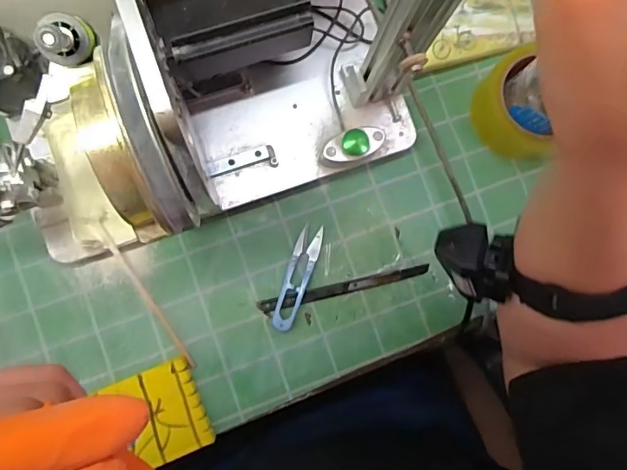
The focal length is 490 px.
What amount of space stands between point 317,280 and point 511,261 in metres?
0.195

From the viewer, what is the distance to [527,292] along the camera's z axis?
0.309 m

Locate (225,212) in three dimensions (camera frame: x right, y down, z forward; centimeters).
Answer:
(-8.2, -2.1, 45.7)

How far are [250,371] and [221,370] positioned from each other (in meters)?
0.026

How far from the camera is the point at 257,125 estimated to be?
0.451m

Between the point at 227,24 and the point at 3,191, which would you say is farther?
the point at 227,24

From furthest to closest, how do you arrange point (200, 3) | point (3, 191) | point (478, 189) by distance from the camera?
point (478, 189) → point (200, 3) → point (3, 191)

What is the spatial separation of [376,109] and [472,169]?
11.5 centimetres

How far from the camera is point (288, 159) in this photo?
1.474ft

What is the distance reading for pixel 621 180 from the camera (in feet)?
0.691

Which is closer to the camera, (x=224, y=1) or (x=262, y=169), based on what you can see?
(x=224, y=1)

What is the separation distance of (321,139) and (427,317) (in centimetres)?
19.7

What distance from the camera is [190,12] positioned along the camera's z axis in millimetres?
347

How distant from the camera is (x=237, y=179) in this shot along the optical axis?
443 millimetres

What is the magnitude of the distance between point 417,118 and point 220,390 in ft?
1.041

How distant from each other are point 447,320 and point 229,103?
0.291 meters

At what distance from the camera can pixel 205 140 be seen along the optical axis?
0.443m

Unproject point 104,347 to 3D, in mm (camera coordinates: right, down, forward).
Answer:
(-188, 101, 438)

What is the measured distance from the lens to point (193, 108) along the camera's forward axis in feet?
1.432

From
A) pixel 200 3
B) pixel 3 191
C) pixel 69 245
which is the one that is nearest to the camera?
pixel 3 191

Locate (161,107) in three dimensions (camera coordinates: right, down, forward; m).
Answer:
(-0.079, -0.067, 0.255)

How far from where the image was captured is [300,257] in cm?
46.0
